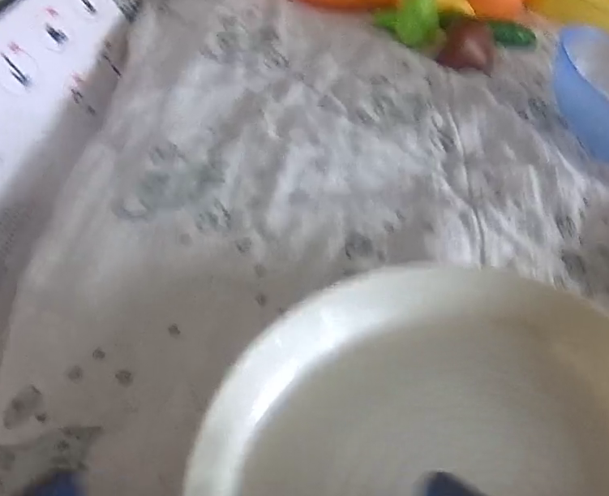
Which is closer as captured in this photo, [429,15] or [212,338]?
[212,338]

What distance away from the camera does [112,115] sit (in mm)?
300

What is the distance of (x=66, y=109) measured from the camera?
0.318m

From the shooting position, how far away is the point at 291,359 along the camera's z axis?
0.620ft

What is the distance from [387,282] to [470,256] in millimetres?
58

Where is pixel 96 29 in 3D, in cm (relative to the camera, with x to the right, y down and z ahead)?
(-13.3, -14.8, 36.3)

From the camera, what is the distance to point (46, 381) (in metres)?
0.189

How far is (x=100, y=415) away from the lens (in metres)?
0.185

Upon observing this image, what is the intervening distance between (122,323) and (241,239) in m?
0.060

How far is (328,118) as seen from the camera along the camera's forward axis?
1.006 ft

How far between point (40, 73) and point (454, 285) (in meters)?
0.249

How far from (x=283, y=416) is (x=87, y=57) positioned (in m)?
0.272

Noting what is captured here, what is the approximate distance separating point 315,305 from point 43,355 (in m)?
0.097

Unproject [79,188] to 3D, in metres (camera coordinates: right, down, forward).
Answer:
(-0.099, -0.028, 0.255)

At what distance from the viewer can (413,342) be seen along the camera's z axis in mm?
204

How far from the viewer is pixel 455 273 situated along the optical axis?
21.4 centimetres

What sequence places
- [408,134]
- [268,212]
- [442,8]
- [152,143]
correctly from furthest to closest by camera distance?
[442,8] > [408,134] > [152,143] > [268,212]

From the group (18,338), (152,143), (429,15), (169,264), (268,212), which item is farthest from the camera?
(429,15)

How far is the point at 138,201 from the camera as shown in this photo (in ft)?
0.824

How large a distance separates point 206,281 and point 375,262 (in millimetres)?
67

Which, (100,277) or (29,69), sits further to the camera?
(29,69)

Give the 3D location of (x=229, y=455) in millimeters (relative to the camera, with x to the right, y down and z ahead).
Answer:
(-22, 60, 169)

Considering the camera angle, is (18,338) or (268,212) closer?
(18,338)
